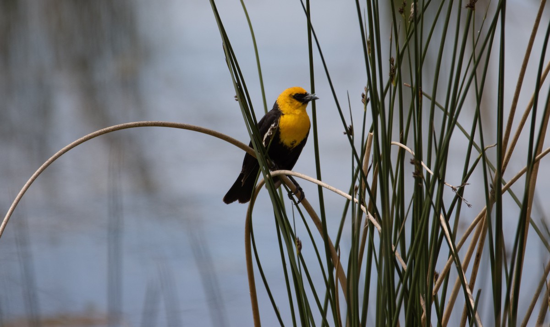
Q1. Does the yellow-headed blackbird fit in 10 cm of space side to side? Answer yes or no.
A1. yes

